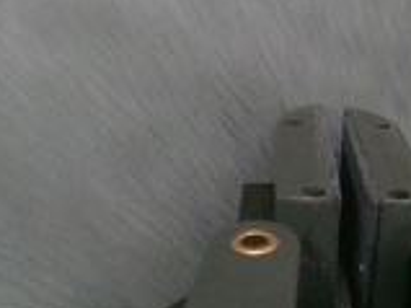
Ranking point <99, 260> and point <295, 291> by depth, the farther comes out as point <99, 260>.
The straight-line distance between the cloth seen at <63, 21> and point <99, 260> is 6.1 centimetres.
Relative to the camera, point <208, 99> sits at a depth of 12.5 centimetres.
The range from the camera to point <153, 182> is 11.7 centimetres.
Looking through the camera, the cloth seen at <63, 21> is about 14.0 centimetres away.
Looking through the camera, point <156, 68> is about 12.8 centimetres away.
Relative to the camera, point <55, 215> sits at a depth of 11.3 centimetres.
